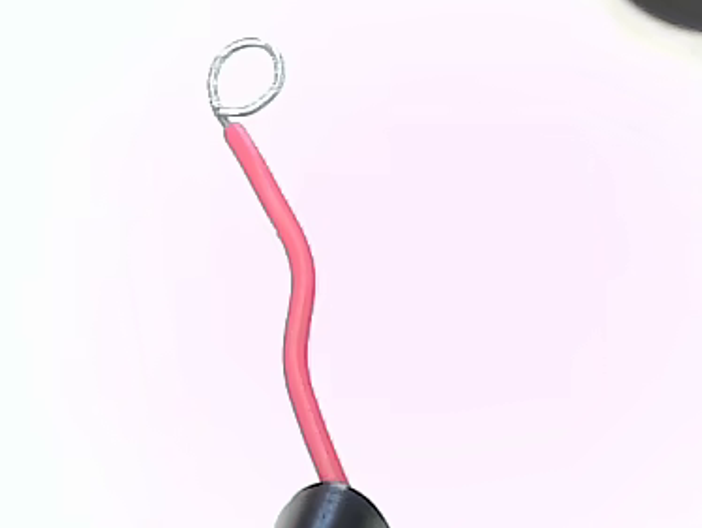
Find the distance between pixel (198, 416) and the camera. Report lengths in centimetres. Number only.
32.5
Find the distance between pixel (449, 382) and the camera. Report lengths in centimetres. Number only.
31.7
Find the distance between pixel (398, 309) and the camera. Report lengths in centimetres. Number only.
33.1
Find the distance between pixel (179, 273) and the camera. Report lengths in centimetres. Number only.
34.8
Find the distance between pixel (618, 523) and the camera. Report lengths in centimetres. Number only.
29.1
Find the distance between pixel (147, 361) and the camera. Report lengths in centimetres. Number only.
33.6
